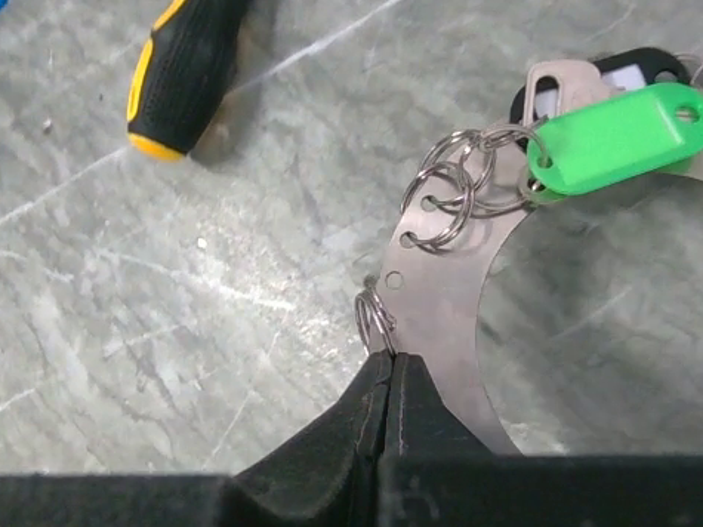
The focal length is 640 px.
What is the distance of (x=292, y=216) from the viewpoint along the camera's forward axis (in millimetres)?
230

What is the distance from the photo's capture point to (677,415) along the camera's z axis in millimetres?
167

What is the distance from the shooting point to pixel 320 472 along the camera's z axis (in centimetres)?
7.9

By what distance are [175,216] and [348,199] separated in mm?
74

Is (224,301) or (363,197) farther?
(224,301)

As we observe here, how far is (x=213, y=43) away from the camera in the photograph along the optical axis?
227 mm

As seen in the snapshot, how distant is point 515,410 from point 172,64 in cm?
15.9

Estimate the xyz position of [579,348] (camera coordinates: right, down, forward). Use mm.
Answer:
(67, 25, 181)

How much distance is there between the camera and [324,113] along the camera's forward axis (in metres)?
0.23

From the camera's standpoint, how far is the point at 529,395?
0.19 meters

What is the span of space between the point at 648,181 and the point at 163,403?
0.616 feet

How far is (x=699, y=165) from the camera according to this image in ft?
0.51

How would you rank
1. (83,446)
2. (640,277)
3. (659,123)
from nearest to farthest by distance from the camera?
1. (659,123)
2. (640,277)
3. (83,446)

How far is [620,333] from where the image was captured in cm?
17.6

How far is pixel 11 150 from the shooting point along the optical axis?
299mm

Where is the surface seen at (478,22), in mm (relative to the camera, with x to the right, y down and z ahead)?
(41, -77, 205)

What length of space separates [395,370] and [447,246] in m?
0.05

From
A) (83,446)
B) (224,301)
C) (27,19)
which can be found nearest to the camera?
(224,301)

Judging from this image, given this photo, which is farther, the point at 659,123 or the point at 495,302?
the point at 495,302

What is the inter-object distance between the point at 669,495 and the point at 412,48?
0.20 meters

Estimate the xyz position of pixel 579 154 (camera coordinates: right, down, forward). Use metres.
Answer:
(0.055, -0.026, 0.150)

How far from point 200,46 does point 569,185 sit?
0.451 ft

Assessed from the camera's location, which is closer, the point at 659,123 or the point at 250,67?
the point at 659,123
